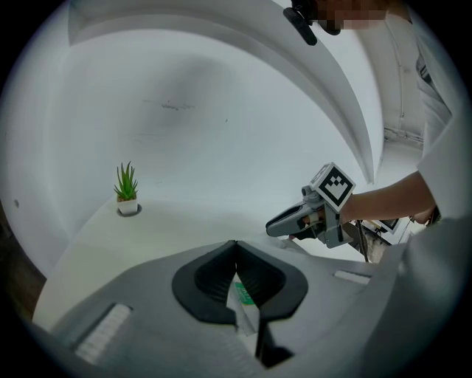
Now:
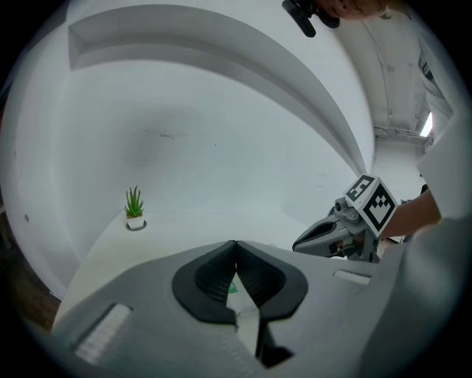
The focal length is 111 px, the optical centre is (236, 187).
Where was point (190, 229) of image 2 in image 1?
[191, 217]
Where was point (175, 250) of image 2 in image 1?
[173, 242]
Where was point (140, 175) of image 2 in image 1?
[136, 152]
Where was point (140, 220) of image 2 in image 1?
[133, 204]
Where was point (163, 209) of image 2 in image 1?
[161, 192]
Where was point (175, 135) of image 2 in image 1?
[179, 106]
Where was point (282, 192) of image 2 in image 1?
[293, 182]
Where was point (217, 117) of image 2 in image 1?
[229, 90]
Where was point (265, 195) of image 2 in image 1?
[276, 183]
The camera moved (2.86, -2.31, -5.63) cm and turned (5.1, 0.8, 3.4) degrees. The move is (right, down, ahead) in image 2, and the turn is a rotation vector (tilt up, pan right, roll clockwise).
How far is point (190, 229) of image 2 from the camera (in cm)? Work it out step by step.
Match in image 1: (191, 217)
Lens distortion: small
Corrected for the turn = (191, 217) rotated by (-5.1, -0.8, -3.4) degrees = (190, 231)
Parallax in y = 231 - 229 = 2 px, too small to triangulate
Depth by eye ~ 34.1 cm
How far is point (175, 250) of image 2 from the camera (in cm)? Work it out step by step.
Match in image 1: (173, 242)
Lens distortion: too large to triangulate
Depth by eye ~ 24.4 cm
